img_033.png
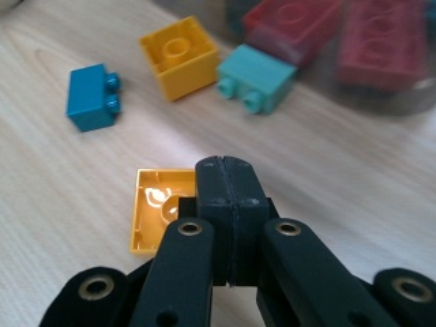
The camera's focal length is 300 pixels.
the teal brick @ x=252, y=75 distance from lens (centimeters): 13.9
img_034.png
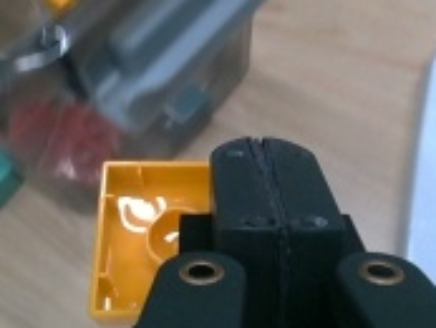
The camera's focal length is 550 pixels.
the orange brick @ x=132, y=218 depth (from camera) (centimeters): 11.3
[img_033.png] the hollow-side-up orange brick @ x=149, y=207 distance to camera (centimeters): 10.6
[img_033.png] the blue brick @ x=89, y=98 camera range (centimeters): 14.4
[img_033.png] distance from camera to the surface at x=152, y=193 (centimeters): 10.9
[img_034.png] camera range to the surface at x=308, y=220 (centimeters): 8.1
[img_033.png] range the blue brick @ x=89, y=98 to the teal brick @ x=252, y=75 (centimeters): 8.1
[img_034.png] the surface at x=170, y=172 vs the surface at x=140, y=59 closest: surface at x=170, y=172
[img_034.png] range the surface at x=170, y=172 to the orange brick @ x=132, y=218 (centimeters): 1.3
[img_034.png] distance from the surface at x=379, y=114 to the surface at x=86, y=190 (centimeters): 14.3
